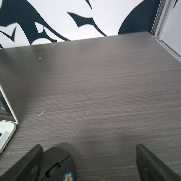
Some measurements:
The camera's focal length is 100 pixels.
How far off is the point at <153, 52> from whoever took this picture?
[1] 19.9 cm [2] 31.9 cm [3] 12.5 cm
[2] 31.9 cm
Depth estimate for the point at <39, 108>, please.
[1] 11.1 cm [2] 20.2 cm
[2] 20.2 cm
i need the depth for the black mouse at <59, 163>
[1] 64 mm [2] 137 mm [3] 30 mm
[2] 137 mm
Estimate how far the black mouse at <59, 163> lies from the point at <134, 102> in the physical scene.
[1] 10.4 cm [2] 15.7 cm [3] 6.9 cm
[2] 15.7 cm
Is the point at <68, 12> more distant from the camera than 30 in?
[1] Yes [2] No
[2] No
